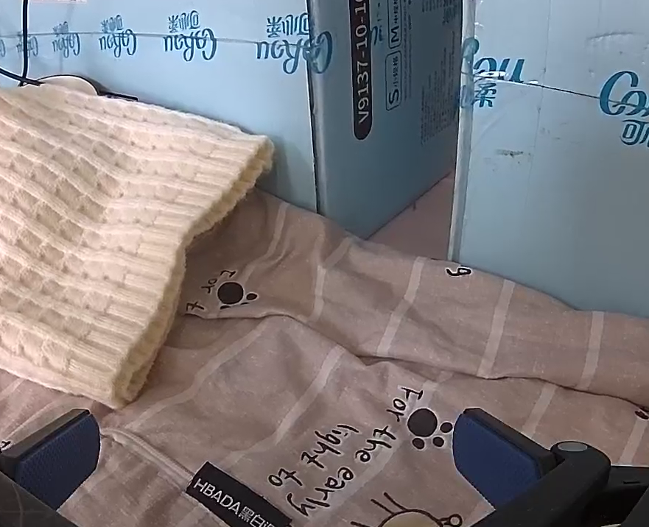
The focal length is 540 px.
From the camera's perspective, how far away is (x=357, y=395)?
242mm

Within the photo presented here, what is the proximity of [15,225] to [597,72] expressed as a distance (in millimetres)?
304

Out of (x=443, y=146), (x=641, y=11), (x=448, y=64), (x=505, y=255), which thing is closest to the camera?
(x=641, y=11)

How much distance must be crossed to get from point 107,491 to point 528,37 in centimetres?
25.0

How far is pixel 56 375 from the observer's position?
0.23 meters

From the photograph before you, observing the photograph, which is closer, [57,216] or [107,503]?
[107,503]

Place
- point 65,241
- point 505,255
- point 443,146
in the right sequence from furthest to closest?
point 443,146 → point 65,241 → point 505,255

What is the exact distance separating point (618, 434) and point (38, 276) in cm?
29.8

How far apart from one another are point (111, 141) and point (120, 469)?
8.27 inches

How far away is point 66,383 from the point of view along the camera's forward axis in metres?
0.23

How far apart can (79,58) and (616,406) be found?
1.470ft

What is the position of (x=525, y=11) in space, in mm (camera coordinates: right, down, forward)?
(81, -99, 191)

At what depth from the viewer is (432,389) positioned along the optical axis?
23.5cm

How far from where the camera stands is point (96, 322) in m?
0.25

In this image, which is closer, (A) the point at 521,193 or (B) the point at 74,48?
(A) the point at 521,193

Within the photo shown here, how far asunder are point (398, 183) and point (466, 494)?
22.3 cm

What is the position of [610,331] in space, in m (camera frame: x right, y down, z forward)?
(0.133, 0.030, 0.229)

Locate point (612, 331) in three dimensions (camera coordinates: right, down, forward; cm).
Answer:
(13.4, 3.0, 22.9)

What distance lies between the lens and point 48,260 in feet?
0.92

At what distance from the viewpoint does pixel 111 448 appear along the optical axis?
0.22 metres

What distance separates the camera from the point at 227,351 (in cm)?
25.9

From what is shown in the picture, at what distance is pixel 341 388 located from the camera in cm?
24.4

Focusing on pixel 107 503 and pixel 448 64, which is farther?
pixel 448 64
